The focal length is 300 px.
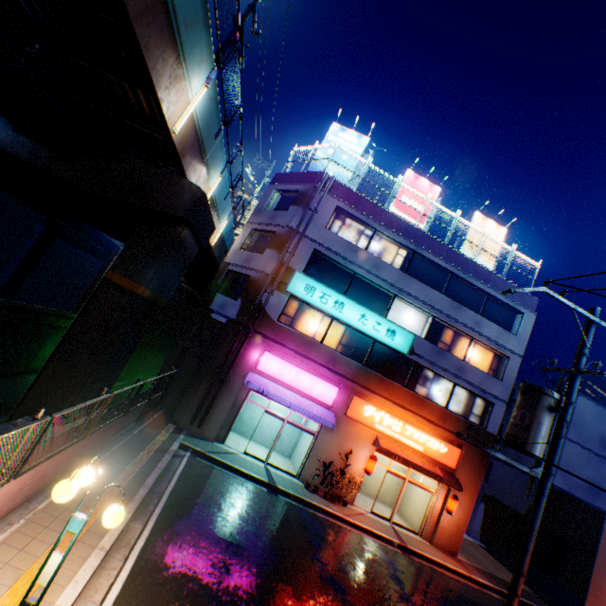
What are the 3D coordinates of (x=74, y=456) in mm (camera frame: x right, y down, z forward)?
(-5734, 3858, 7598)

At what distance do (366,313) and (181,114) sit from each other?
12513mm

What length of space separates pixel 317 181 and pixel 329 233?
323cm

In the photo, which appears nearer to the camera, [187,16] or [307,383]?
[187,16]

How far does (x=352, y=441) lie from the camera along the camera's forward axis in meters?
16.4

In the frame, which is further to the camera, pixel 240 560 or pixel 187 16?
pixel 240 560

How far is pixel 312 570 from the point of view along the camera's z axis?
9.25 m

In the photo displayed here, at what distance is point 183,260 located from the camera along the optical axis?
12969 mm

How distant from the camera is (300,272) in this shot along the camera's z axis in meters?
16.7

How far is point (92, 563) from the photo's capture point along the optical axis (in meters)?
5.73

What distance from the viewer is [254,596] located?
7.18 m

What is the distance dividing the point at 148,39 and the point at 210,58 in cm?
288

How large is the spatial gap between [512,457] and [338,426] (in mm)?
14687

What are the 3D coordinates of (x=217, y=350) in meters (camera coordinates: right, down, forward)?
(-4.42, 2.47, 15.63)

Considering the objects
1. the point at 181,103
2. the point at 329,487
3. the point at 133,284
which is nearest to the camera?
the point at 181,103

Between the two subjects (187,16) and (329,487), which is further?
(329,487)

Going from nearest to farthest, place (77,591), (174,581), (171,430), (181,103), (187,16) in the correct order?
(77,591), (174,581), (187,16), (181,103), (171,430)

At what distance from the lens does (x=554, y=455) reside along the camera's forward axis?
291 inches

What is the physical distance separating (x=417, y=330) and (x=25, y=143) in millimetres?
19538

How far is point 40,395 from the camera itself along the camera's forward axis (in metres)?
10.0

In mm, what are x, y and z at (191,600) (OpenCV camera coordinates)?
(-2299, 6154, 6262)

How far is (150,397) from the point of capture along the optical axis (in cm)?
1238

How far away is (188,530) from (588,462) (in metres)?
24.1
